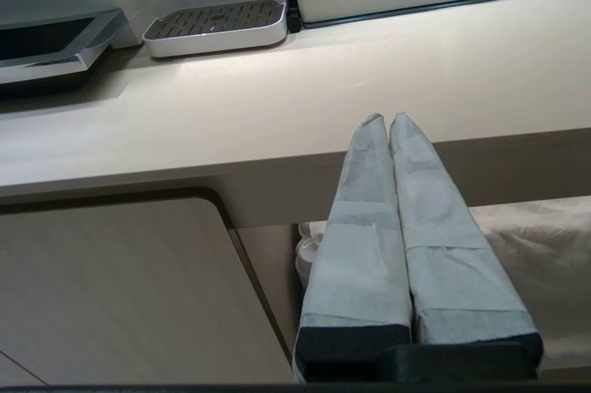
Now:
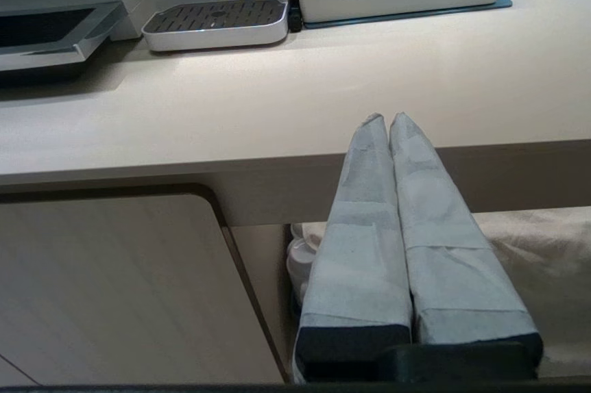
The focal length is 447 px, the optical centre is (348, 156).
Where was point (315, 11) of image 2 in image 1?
[313, 11]
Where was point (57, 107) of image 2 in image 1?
[62, 116]
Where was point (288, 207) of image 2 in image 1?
[293, 207]
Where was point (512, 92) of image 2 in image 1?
[513, 83]
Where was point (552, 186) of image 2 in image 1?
[558, 176]
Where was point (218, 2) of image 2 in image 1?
[217, 6]
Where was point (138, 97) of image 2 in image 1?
[141, 103]
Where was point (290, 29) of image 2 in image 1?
[289, 29]
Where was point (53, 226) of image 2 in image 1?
[62, 234]
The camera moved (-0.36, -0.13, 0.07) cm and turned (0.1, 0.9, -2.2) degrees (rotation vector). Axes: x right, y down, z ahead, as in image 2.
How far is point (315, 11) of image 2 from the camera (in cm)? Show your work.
Same point in image 1: (313, 11)
Lens distortion: small
Corrected for the turn = (313, 11) rotated by (-0.1, -0.9, 2.2) degrees = (312, 10)
Shift in x = 312 - 315 = -3 px, too small to triangulate
Depth by eye ≈ 60.4 cm
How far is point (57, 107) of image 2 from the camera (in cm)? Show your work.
Same point in image 1: (62, 116)
Lens distortion: small
Corrected for the turn = (62, 116) rotated by (-0.1, -0.9, 2.2) degrees = (54, 105)
Shift in x = 54 - 57 = -3 px, too small to triangulate
Depth by eye ≈ 50.8 cm
